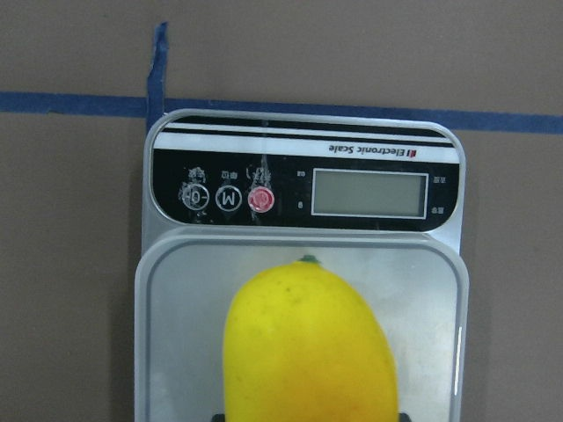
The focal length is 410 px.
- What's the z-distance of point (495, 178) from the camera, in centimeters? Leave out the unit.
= 21.2
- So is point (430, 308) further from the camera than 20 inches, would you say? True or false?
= false
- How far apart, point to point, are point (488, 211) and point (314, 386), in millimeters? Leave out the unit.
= 138
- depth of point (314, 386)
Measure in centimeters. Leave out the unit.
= 13.5
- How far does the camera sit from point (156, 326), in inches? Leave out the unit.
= 6.9
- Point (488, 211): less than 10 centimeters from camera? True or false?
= false
